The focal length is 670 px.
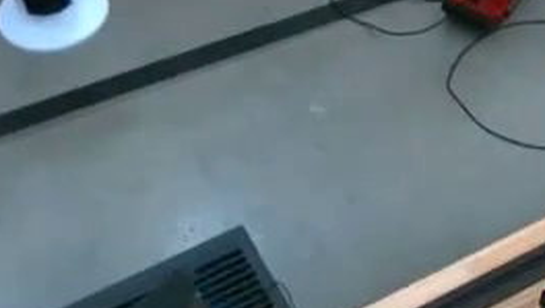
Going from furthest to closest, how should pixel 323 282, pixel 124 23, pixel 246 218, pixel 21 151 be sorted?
pixel 124 23
pixel 21 151
pixel 246 218
pixel 323 282

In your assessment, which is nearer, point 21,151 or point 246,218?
point 246,218

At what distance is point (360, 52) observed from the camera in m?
1.771

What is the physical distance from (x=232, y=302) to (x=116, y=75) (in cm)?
107.8

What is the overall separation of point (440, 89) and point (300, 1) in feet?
1.588

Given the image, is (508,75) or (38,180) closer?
(38,180)

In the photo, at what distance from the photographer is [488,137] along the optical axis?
5.231ft

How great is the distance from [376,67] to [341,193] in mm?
398

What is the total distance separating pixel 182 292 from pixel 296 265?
134.9 centimetres

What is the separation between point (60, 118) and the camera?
66.38 inches

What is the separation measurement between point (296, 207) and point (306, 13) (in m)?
0.620

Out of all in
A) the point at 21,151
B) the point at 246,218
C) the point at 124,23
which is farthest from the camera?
the point at 124,23

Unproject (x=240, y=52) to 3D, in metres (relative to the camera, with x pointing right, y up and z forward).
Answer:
(-0.081, 0.265, 1.789)

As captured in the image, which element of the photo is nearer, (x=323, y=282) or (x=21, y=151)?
(x=323, y=282)

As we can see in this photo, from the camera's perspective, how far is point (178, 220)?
150.0 cm

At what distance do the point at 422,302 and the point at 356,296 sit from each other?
3.057 ft

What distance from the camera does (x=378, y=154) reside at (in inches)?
62.25

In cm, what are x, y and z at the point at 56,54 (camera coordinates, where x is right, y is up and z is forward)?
(-56.3, 25.8, 180.9)

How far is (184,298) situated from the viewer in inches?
3.71

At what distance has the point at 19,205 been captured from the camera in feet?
5.058

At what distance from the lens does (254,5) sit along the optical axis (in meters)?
1.892

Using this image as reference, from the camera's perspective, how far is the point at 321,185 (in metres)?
1.538

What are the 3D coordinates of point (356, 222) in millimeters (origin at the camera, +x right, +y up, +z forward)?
(188, -152, 1478)
